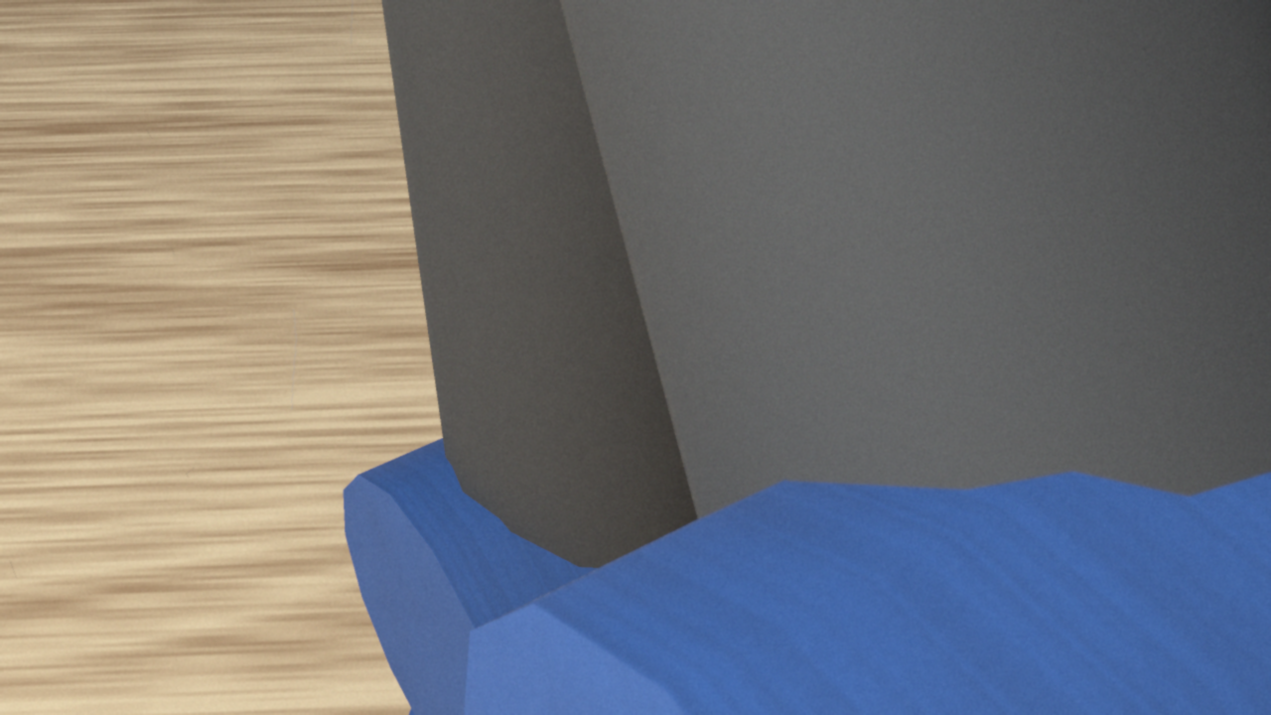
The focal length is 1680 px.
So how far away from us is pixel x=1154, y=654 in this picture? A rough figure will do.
Roughly 5 inches.
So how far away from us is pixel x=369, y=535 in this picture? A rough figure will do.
Roughly 17 inches.
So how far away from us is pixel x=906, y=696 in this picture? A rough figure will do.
Roughly 5 inches.
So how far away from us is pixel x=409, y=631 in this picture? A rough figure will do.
Roughly 17 inches.
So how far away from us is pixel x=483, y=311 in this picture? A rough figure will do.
Roughly 14 inches.
